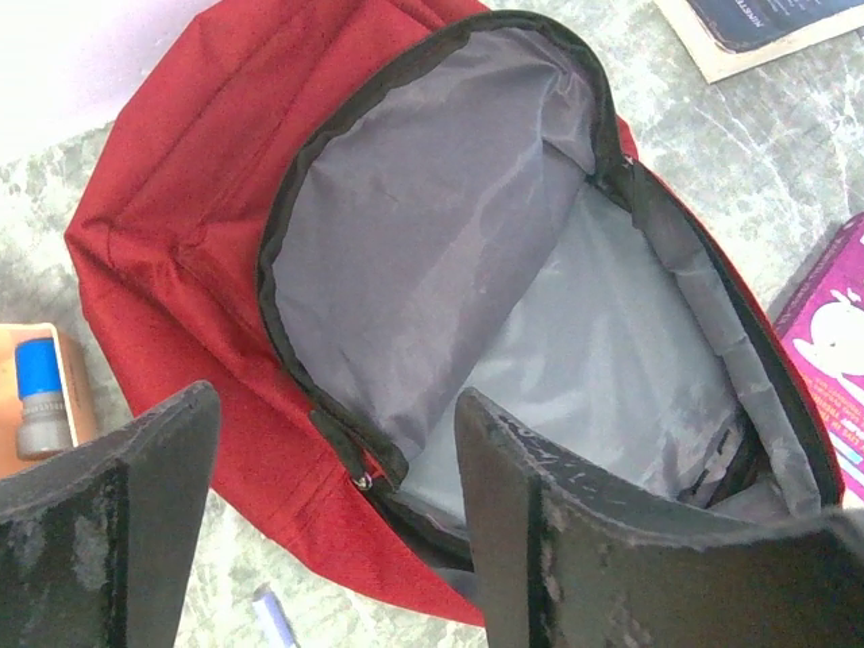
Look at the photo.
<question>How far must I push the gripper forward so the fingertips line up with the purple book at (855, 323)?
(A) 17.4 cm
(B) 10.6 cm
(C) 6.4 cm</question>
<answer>(A) 17.4 cm</answer>
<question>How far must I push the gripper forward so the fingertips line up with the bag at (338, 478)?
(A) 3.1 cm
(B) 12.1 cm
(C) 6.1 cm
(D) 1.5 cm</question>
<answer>(C) 6.1 cm</answer>
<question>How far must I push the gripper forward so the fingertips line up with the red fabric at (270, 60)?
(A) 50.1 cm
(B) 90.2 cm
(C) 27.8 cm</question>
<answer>(C) 27.8 cm</answer>
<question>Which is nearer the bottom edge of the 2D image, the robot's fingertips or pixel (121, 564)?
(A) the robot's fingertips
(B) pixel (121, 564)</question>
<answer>(B) pixel (121, 564)</answer>
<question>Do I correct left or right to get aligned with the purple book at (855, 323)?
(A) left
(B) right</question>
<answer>(B) right</answer>
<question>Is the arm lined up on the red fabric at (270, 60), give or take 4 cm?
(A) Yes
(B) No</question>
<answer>(B) No</answer>
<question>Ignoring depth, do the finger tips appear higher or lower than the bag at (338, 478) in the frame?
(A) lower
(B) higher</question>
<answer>(B) higher</answer>
